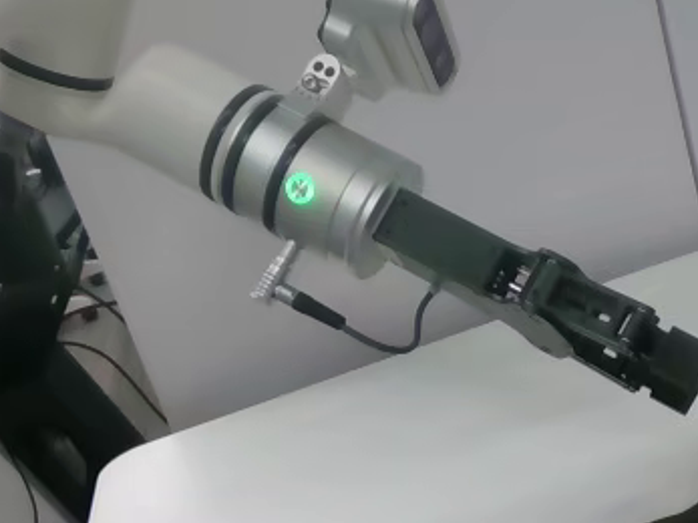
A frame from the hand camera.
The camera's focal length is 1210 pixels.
the depth at the point at [173, 445]? Tell me briefly. 78 cm.
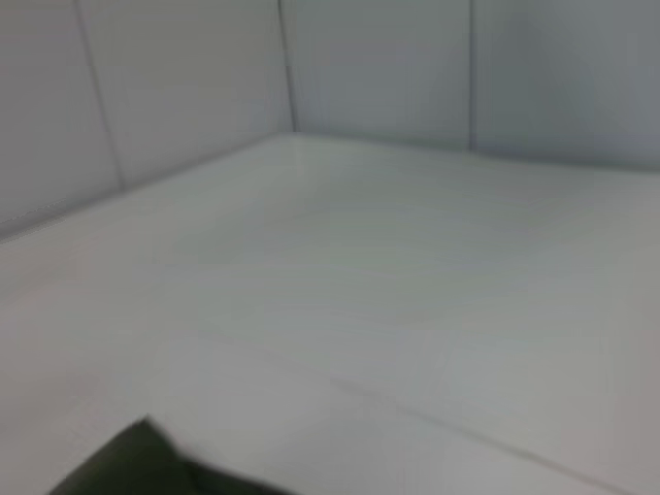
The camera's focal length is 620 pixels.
the depth at the point at [110, 372]? Tell me briefly. 50 cm.
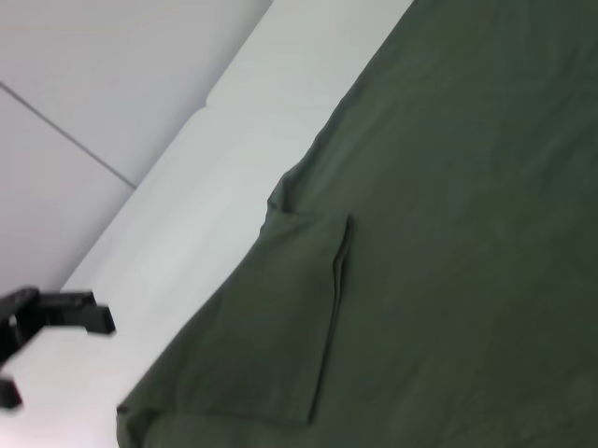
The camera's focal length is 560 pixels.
the depth at the point at [315, 409]? Tell me briefly. 40 cm.
